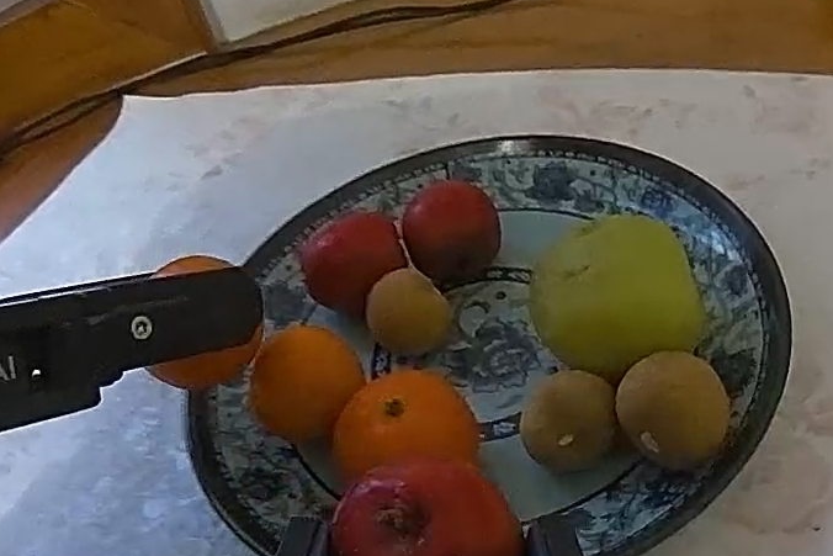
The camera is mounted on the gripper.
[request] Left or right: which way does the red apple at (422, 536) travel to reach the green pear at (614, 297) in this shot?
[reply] Right
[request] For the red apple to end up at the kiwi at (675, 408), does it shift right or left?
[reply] Right
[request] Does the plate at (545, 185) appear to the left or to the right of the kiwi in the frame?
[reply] Left
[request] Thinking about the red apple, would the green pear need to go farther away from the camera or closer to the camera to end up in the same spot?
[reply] Closer
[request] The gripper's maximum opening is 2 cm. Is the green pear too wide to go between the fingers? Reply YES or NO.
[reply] YES
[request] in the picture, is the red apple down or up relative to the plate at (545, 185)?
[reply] Down
